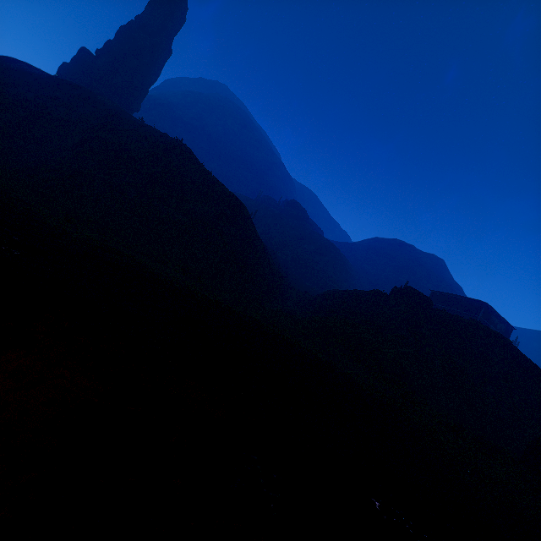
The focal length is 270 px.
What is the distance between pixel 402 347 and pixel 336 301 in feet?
31.4

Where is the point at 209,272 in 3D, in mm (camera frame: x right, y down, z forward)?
(-5335, 184, 23547)

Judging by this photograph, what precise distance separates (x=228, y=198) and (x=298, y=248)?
32647mm

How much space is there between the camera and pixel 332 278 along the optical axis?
6019cm

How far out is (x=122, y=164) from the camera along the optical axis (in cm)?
2519

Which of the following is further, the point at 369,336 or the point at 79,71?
the point at 79,71

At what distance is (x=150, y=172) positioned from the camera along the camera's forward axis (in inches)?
1048

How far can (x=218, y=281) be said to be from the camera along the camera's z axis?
23.4 m

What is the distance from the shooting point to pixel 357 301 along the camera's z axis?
2973cm

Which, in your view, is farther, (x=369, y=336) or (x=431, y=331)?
(x=431, y=331)

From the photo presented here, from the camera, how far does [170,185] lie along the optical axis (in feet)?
86.8

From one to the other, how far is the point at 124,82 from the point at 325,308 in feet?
169

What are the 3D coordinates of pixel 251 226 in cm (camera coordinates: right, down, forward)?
(-227, -530, 3228)

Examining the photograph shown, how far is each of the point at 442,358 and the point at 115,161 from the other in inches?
1300

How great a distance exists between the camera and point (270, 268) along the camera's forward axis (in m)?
32.8

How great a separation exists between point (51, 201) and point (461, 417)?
30792 mm

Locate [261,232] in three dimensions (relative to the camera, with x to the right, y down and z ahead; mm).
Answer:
(-1987, -8422, 60562)

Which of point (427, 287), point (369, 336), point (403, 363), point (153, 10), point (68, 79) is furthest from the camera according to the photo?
point (427, 287)

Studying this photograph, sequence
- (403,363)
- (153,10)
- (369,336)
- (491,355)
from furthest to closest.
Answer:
1. (153,10)
2. (491,355)
3. (369,336)
4. (403,363)

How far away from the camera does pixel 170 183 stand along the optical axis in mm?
26812

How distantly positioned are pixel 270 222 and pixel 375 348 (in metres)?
47.5

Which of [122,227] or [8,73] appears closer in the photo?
[122,227]

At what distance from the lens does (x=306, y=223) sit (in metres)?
69.4
